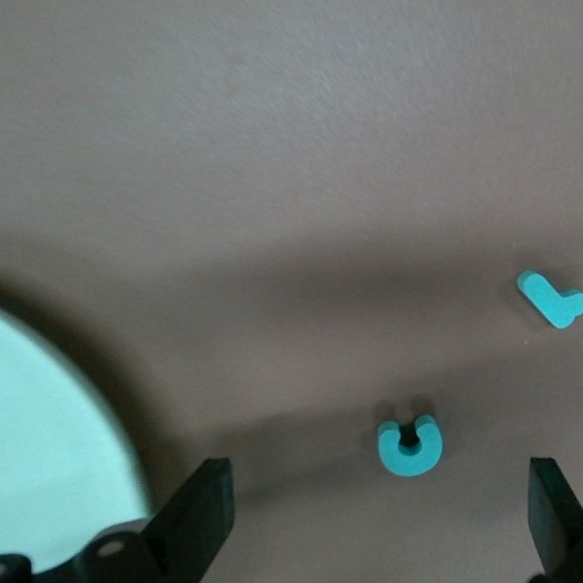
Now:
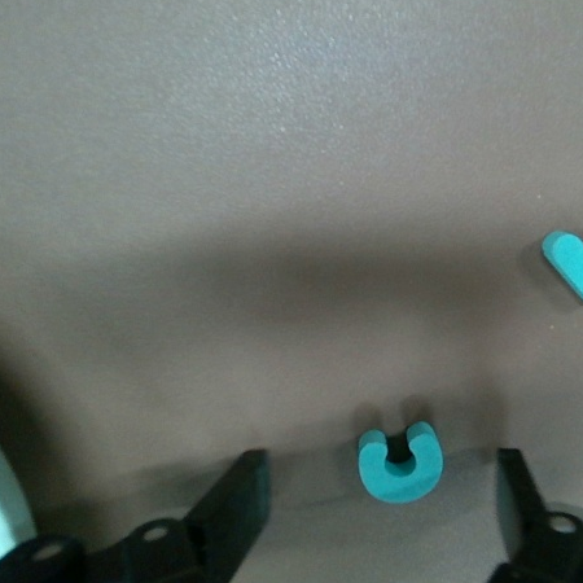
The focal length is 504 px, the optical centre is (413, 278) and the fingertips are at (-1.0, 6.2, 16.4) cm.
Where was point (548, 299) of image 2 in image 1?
[522, 322]
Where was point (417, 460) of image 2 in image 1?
[423, 443]
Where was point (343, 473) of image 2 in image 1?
[365, 452]
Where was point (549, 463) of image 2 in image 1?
[527, 446]
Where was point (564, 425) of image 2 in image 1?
[537, 417]
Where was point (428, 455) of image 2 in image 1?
[431, 439]
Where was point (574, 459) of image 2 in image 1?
[546, 443]
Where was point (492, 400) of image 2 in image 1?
[481, 398]
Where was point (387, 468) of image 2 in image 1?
[399, 449]
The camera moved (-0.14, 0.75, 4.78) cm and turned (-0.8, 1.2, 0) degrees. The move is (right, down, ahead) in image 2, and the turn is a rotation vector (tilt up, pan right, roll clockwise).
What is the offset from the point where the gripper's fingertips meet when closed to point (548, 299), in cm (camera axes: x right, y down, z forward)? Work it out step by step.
Match in image 1: (522, 322)
Lens distortion: small
Corrected for the turn = (522, 322) rotated by (0.8, -1.2, 0) degrees = (511, 315)
Disparity in x = 511 - 548 = -37 px
Pixels from centre = 511 - 413 = 98 px
Depth = (focal length * move right - pixels from centre * move ahead) / disparity = (504 * (-0.14) - 98 * 4.78) / (-37) = (-70.56 - 468.44) / (-37) = -539 / (-37) = 14.6 cm
Right of the camera = (x - centre x) * depth / focal length = (548 - 413) * 14.6 / 504 = 3.9 cm
Down from the camera = (y - centre y) * depth / focal length = (299 - 278) * 14.6 / 504 = 0.6 cm
Offset = (right, down, depth) - fingertips = (3.9, 0.6, 14.6) - (-1.0, 6.2, 16.4) = (4.9, -5.6, -1.8) cm
Between the fingers? no
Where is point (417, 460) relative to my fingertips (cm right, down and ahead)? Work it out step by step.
Match in image 1: (423, 443)
Lens distortion: small
Corrected for the turn = (423, 443) rotated by (0.8, -1.2, 0) degrees = (412, 435)
Disparity in y = 435 - 460 = -25 px
Pixels from centre = 435 - 278 = 157 px
Depth = (focal length * move down - pixels from centre * move ahead) / disparity = (504 * 0.75 - 157 * 4.78) / (-25) = (378 - 750.46) / (-25) = -372.46 / (-25) = 14.9 cm
Right of the camera = (x - centre x) * depth / focal length = (417 - 413) * 14.9 / 504 = 0.1 cm
Down from the camera = (y - centre y) * depth / focal length = (460 - 278) * 14.9 / 504 = 5.4 cm
Offset = (right, down, depth) - fingertips = (0.1, 5.4, 14.9) - (-1.0, 6.2, 16.4) = (1.1, -0.8, -1.5) cm
Between the fingers? yes
